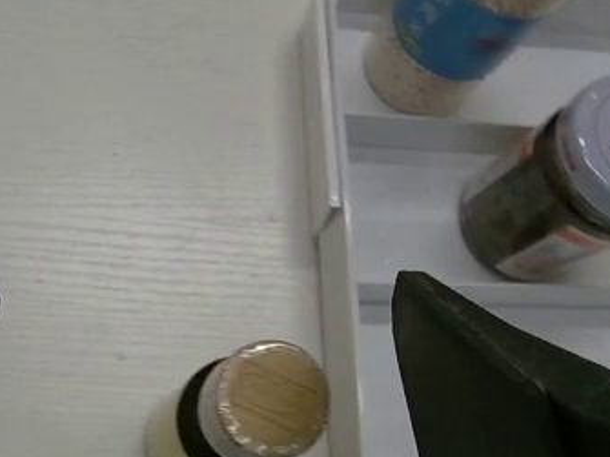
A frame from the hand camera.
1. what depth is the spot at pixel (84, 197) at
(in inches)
about 12.9 inches
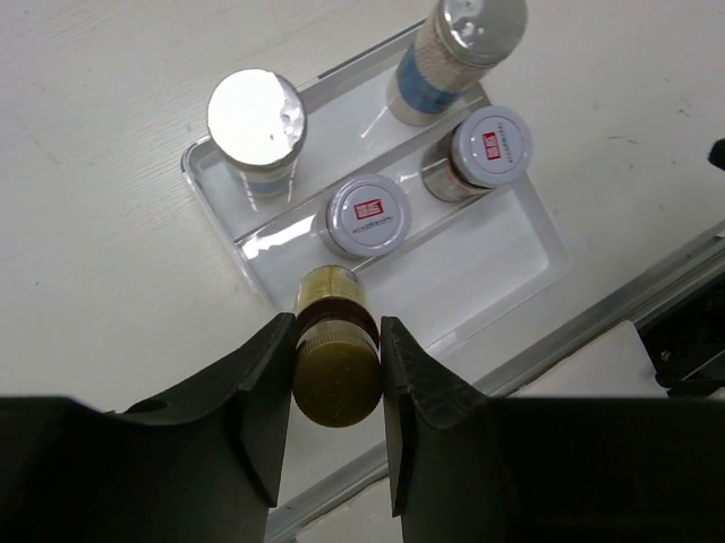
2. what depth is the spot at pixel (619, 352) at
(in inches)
about 18.4 inches
